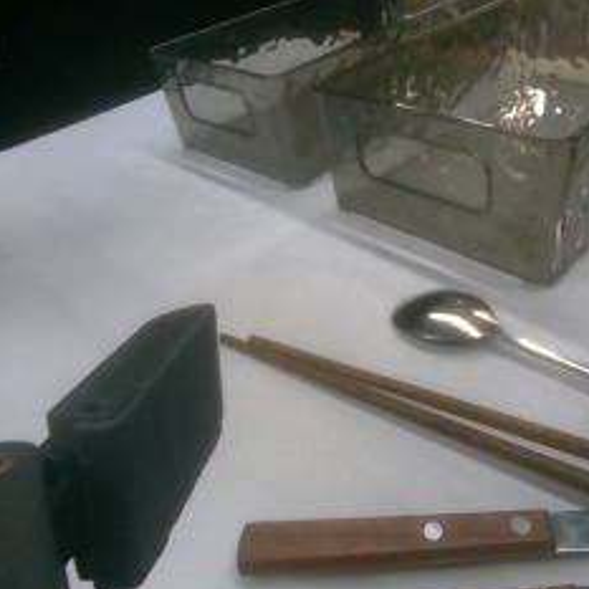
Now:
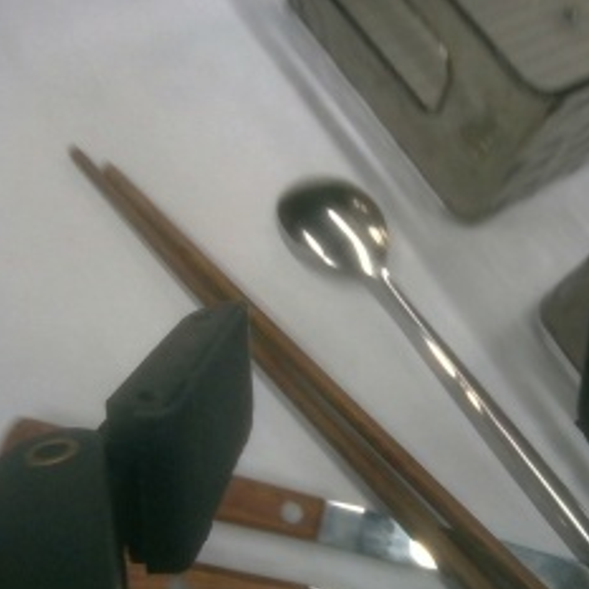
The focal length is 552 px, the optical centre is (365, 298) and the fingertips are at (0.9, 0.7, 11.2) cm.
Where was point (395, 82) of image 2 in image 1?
[448, 206]
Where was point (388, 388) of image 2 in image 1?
[549, 413]
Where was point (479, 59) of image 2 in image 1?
[504, 145]
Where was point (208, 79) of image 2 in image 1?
[303, 266]
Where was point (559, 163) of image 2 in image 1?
out of view
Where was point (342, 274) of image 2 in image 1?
[466, 349]
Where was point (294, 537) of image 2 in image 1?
[533, 552]
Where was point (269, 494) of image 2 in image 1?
[494, 517]
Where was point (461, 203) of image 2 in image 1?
[535, 273]
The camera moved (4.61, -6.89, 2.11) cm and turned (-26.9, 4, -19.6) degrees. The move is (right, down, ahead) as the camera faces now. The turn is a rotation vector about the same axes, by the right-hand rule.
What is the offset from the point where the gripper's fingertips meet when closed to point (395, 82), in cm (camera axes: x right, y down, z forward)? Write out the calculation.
In image 1: (448, 206)
Lens distortion: small
Corrected for the turn = (448, 206) rotated by (26.9, -4, 19.6) degrees = (503, -62)
Parallax in y = -62 − 82 = -144 px
Pixels from centre = -62 − 298 = -360 px
Depth = (focal length × move down − pixels from centre × move ahead) / parallax = (552 × (-6.89) − (-360) × 2.11) / (-144) = (-3803.28 − (-759.6)) / (-144) = -3043.68 / (-144) = 21.1 cm
Right of the camera = (x − centre x) × depth / focal length = (395 − 365) × 21.1 / 552 = 1.1 cm
Down from the camera = (y − centre y) × depth / focal length = (82 − 298) × 21.1 / 552 = -8.3 cm
Offset = (right, down, depth) − fingertips = (1.1, -8.3, 21.1) − (0.9, 0.7, 11.2) = (0.2, -9.0, 9.9) cm
Would the fingertips close on that exact spot? no
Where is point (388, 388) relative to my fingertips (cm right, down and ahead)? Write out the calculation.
In image 1: (549, 413)
Lens distortion: small
Corrected for the turn = (549, 413) rotated by (26.9, -4, 19.6) degrees = (502, 202)
Parallax in y = 202 − 388 = -186 px
Pixels from centre = 202 − 298 = -96 px
Depth = (focal length × move down − pixels from centre × move ahead) / parallax = (552 × (-6.89) − (-96) × 2.11) / (-186) = (-3803.28 − (-202.56)) / (-186) = -3600.72 / (-186) = 19.4 cm
Right of the camera = (x − centre x) × depth / focal length = (388 − 365) × 19.4 / 552 = 0.8 cm
Down from the camera = (y − centre y) × depth / focal length = (388 − 298) × 19.4 / 552 = 3.2 cm
Offset = (right, down, depth) − fingertips = (0.8, 3.2, 19.4) − (0.9, 0.7, 11.2) = (-0.1, 2.5, 8.2) cm
Would the fingertips close on that exact spot? no
